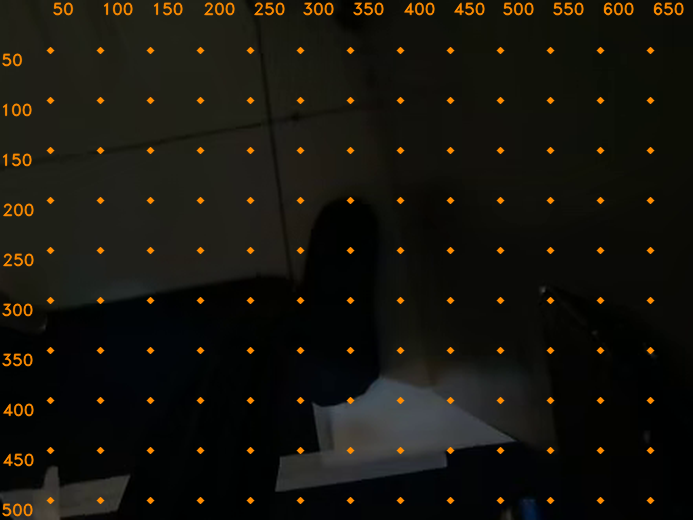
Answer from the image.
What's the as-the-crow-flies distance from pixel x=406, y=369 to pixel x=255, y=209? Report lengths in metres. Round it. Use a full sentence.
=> The real-world distance between pixel x=406, y=369 and pixel x=255, y=209 is approximately 0.24m.
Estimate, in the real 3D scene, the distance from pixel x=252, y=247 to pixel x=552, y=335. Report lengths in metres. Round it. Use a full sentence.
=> The segment joining pixel x=252, y=247 and pixel x=552, y=335 has a length of 0.63m.
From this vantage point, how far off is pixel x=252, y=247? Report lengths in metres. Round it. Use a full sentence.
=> Pixel x=252, y=247 appears at a camera distance of 0.71m.
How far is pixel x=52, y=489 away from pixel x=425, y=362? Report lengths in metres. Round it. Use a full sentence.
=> Measured in 3D, the distance from pixel x=52, y=489 to pixel x=425, y=362 is 0.41m.
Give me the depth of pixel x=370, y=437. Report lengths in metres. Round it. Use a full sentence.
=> Pixel x=370, y=437 sits 0.67m from the camera.
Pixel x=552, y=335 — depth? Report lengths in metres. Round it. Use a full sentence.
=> The distance from the camera to pixel x=552, y=335 is 0.10m.
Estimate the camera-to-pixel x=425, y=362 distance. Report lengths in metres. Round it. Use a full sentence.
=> Pixel x=425, y=362 sits 0.67m from the camera.
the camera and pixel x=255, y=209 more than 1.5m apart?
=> No.
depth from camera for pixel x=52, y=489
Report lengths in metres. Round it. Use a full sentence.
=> The camera is separated from pixel x=52, y=489 by 0.69m.
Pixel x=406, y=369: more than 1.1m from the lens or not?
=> No.
